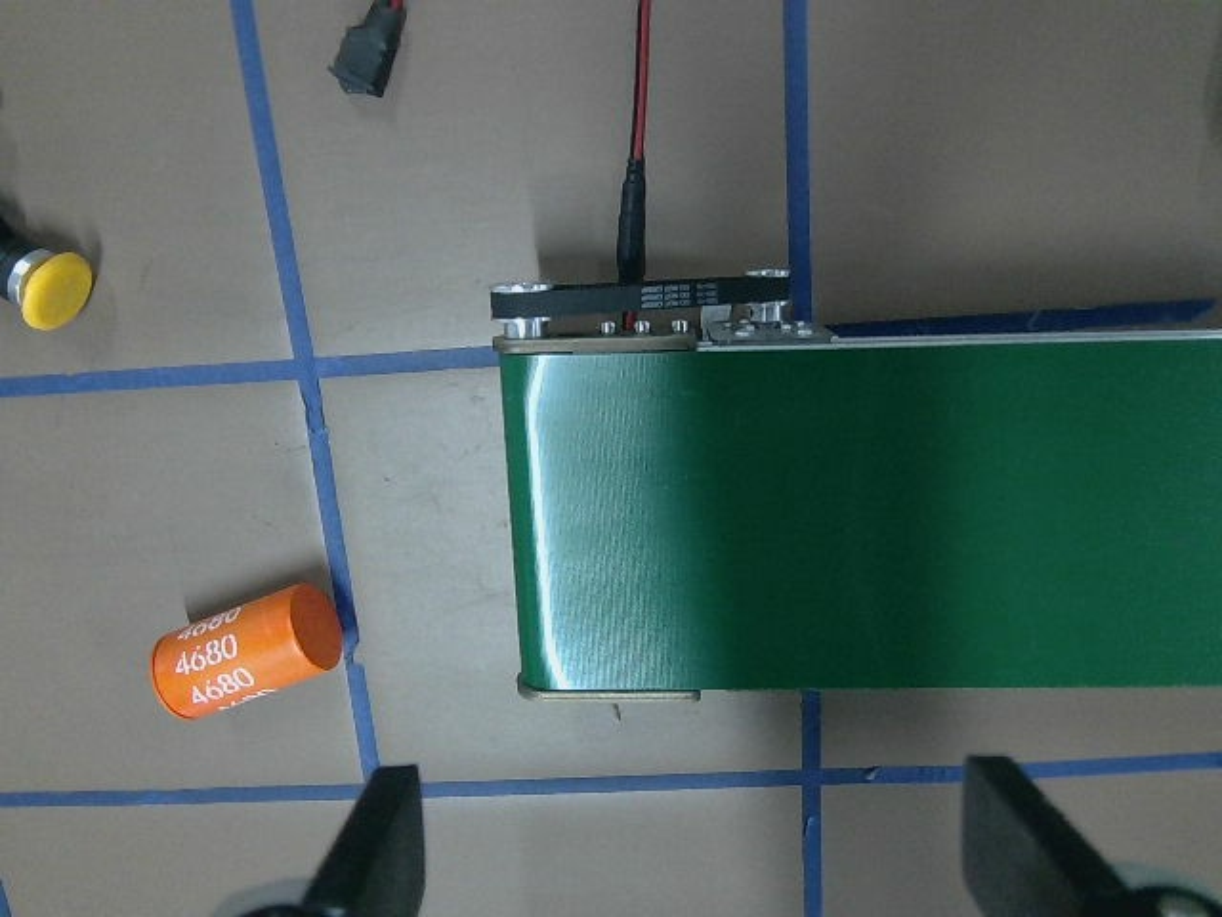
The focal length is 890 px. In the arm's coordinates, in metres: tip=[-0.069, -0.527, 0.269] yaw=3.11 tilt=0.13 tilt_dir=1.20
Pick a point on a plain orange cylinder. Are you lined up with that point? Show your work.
Plain orange cylinder: pixel (235, 658)
Where the gripper would land: (671, 486)
Error right in the picture ≈ -0.209 m
Error up in the picture ≈ -0.093 m
Picture right, in the arm's axes = (cos(yaw), sin(yaw)) = (cos(3.11), sin(3.11)) = (-1.000, 0.032)
Picture up, in the arm's axes = (-sin(yaw), cos(yaw)) = (-0.032, -1.000)
Move = error right · picture right + error up · picture up = -0.209 · (-1.000, 0.032) + (-0.093) · (-0.032, -1.000) = (0.212, 0.086) m
Goal = tip + move = (-0.069, -0.527) + (0.212, 0.086) = (0.143, -0.441) m
Distance to move = √(0.212² + 0.086²) = 0.229 m
Lined up (within 0.02 m)? 0.229 ≥ 0.02, so no
